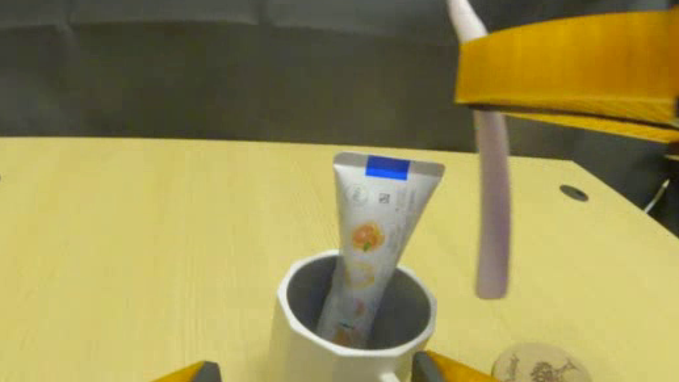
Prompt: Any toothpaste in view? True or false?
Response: True

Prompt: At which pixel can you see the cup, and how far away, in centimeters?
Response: 348,360, 17.6cm

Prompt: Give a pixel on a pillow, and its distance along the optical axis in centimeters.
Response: Not in frame

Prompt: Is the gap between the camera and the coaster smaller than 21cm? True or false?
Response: False

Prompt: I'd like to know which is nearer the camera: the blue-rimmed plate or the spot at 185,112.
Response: No blue-rimmed plate visible

